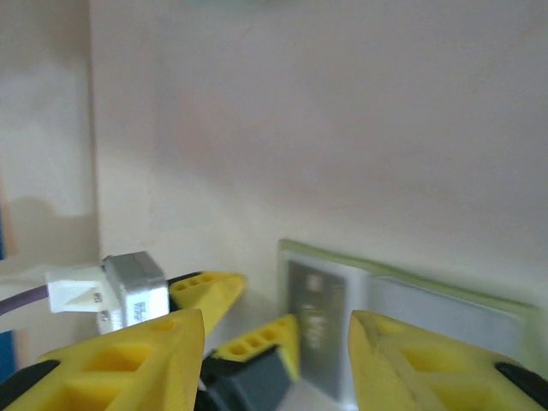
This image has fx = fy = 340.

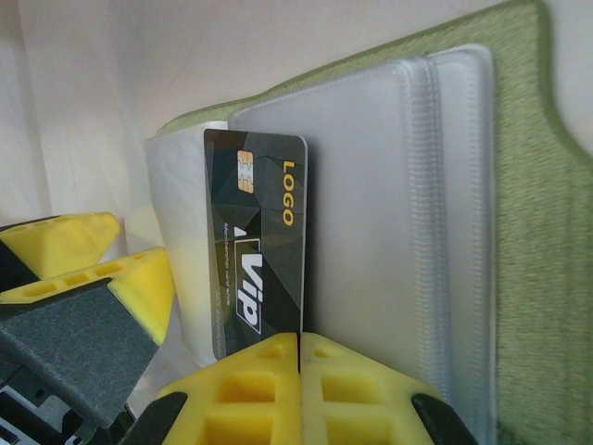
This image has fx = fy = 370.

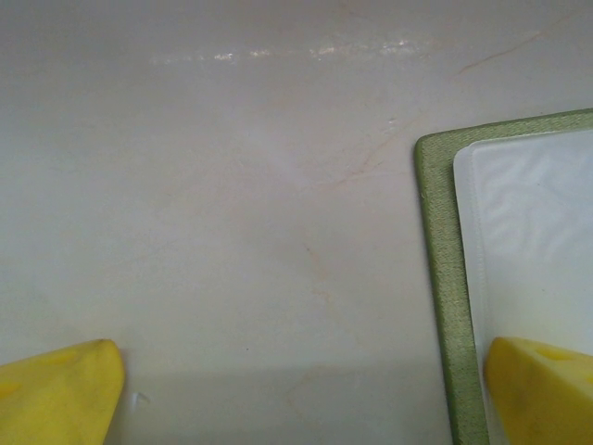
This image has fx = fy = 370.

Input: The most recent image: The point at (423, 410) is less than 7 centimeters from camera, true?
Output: Nope
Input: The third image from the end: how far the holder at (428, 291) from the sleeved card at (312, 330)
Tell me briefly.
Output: Estimated: 8.7 centimeters.
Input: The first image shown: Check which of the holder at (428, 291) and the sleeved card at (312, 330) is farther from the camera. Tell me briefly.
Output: Looks like the sleeved card.
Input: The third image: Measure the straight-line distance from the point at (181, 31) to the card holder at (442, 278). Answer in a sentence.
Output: They're about 9.9 centimeters apart.
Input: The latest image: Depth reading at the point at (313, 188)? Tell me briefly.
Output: 10.0 centimeters, roughly.
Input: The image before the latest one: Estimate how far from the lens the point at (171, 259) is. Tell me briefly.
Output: 16.7 centimeters or so.
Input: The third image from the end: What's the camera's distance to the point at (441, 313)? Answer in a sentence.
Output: I'd estimate 17.4 centimeters.
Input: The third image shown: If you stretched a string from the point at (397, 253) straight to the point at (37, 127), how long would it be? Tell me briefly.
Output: roughly 10.5 centimeters
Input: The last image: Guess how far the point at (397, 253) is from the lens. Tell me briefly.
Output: 9.9 centimeters.
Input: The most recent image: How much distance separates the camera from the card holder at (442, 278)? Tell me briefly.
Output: Depth: 9.9 centimeters.
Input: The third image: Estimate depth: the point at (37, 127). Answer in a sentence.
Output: Its depth is about 10.0 centimeters.
